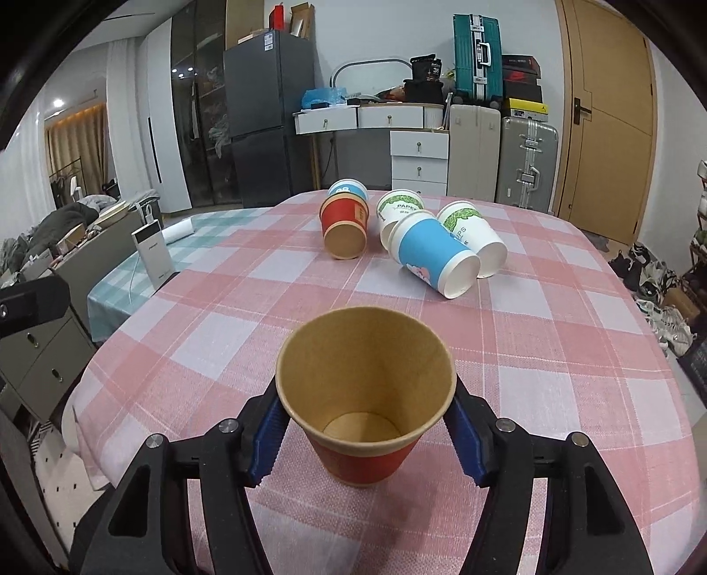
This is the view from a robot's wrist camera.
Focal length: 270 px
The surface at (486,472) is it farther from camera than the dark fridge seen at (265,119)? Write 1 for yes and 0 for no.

0

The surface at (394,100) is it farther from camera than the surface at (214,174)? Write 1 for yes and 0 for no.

0

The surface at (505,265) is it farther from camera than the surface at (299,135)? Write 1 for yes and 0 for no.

0

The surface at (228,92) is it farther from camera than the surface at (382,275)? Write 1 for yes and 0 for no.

1

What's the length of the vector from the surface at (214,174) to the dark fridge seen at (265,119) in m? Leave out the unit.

0.85

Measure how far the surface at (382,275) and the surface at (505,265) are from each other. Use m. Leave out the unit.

0.17

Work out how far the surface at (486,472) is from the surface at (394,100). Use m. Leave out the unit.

1.90

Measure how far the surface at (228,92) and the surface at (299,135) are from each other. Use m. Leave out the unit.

0.72

